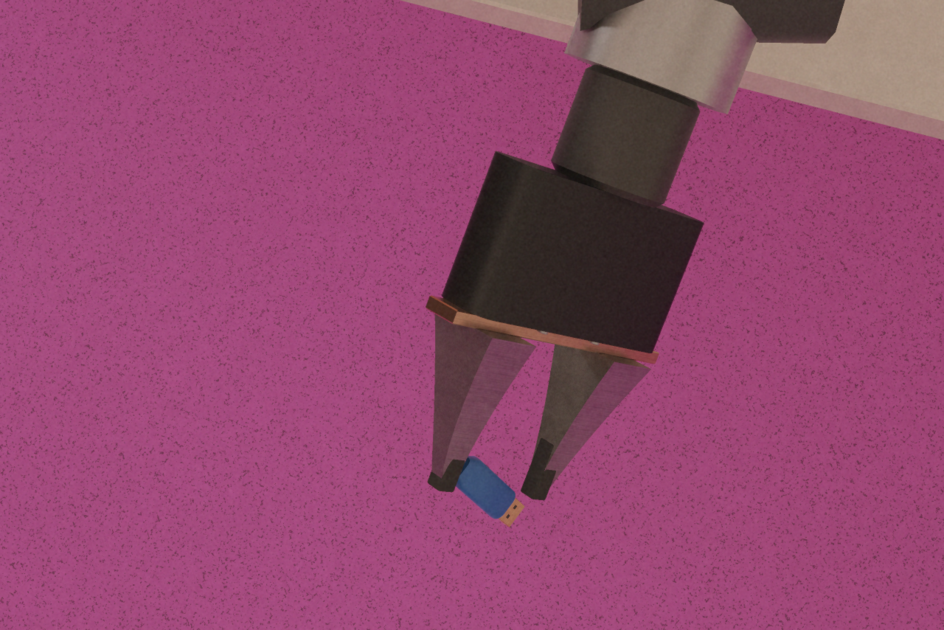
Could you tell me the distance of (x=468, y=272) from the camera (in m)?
0.605

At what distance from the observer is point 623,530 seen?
1.644 metres

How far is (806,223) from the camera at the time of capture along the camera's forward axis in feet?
5.655

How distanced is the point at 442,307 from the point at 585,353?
0.092 m

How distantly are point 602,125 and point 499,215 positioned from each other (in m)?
0.059

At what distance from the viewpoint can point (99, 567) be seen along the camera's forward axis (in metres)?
1.654

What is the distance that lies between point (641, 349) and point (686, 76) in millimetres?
133

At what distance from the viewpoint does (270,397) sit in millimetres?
1695

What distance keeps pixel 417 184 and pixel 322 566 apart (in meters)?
0.455

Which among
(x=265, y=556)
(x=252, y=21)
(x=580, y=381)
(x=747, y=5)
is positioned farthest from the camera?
(x=252, y=21)

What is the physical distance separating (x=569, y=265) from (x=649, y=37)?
0.322ft

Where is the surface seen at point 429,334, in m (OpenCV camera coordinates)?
(-0.049, 0.022, 1.707)

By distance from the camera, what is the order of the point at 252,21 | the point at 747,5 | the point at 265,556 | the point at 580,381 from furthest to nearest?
1. the point at 252,21
2. the point at 265,556
3. the point at 580,381
4. the point at 747,5

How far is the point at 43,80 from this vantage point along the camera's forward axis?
1802mm

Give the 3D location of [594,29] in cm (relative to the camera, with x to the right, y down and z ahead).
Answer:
(5.0, -11.6, 60.8)

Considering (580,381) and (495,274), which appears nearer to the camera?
(495,274)

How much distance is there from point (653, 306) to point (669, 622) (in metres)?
1.019

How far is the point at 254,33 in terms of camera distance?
5.930 ft

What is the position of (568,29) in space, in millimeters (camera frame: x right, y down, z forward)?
(60, -176, 920)

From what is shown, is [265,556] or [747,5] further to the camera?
[265,556]

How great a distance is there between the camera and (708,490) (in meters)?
1.651

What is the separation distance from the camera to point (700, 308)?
1.703 meters

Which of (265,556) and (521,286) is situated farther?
(265,556)
